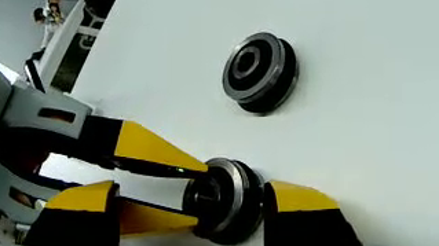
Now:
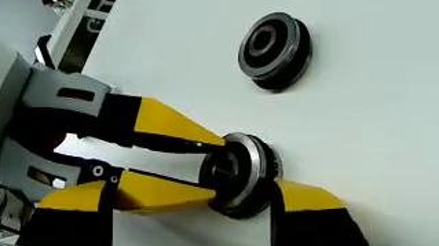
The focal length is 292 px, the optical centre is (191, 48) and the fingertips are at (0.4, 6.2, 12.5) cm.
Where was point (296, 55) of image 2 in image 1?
[281, 77]
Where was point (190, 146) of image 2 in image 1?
[172, 171]
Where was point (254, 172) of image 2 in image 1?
[237, 198]
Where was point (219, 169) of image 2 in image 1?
[202, 196]
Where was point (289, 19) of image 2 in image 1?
[274, 40]
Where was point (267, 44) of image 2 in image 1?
[251, 66]
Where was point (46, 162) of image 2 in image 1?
[26, 184]
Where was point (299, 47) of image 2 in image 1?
[284, 68]
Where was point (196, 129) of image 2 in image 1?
[178, 154]
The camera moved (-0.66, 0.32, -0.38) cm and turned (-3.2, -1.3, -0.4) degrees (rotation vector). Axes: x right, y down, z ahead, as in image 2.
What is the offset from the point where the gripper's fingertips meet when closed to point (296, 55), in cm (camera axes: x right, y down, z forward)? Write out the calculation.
Same point in image 1: (281, 77)
Lens distortion: small
Corrected for the turn = (281, 77) rotated by (3.2, 1.3, 0.4) degrees = (288, 61)
Shift in x = 288 − 296 = -8 px, too small to triangulate
Depth by eye ≈ 14.5 cm
Right of the camera ≈ 5.5 cm
Down from the camera ≈ 0.4 cm
Offset = (right, down, depth) − fingertips = (5.5, 0.4, 14.5) − (0.4, 6.2, 12.5) = (5.1, -5.8, 2.0) cm
Between the fingers? no
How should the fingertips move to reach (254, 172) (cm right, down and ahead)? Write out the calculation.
Same point in image 1: (237, 198)
Lens distortion: too large to triangulate
Depth by eye ≈ 12.1 cm
Right of the camera ≈ 2.8 cm
Down from the camera ≈ 5.6 cm
Offset = (right, down, depth) − fingertips = (2.8, 5.6, 12.1) − (0.4, 6.2, 12.5) = (2.4, -0.6, -0.4) cm
Between the fingers? maybe
